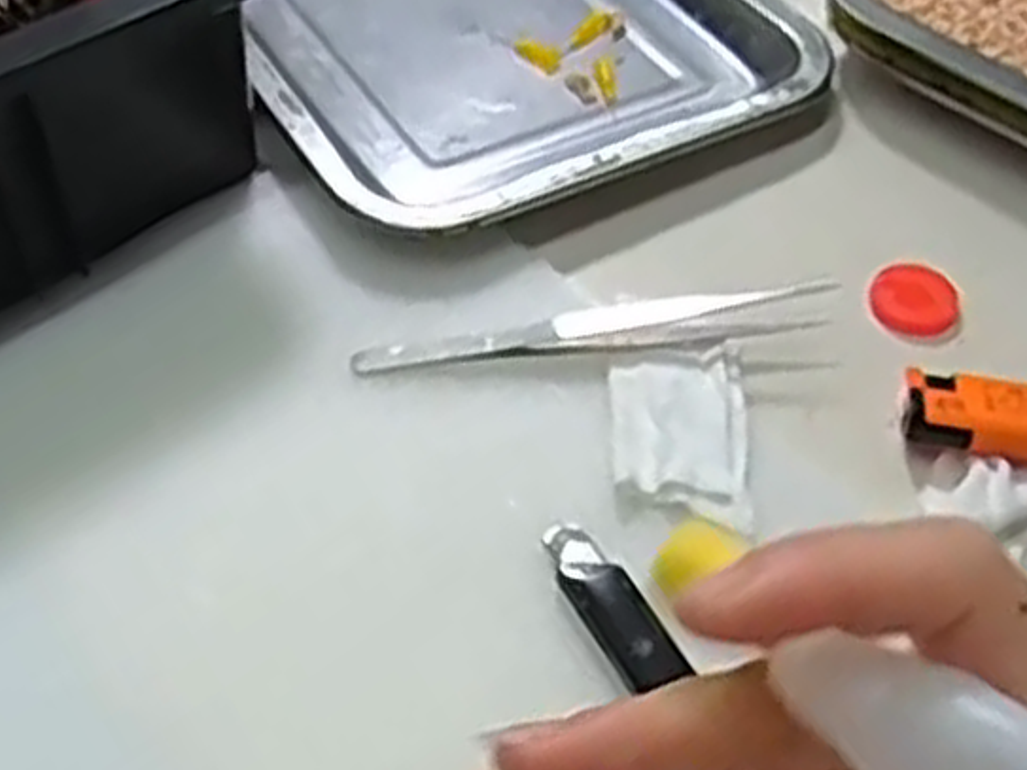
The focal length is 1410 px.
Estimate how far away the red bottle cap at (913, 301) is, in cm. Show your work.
Edge pixels: (867, 301), (960, 301)
Real size ≈ 2.8 cm
Size in the image = 960 − 867 = 93 px
Depth = focal length × real size ÷ size in the image = 1410 × 2.8 ÷ 93 = 42.5 cm
